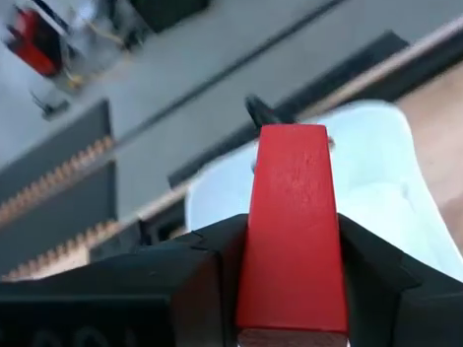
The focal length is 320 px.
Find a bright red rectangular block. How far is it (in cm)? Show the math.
Pixel: (293, 230)
Edges: (246, 235), (339, 235)
Size in the image = 339 - 246 = 93 px
Real size: about 2.6 cm
Depth = focal length * real size / size in the image = 320 * 2.6 / 93 = 8.9 cm
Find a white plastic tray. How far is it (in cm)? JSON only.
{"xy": [402, 191], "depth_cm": 23.0}
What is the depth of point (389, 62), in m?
0.281
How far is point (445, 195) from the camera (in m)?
0.223
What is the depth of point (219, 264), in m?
0.068
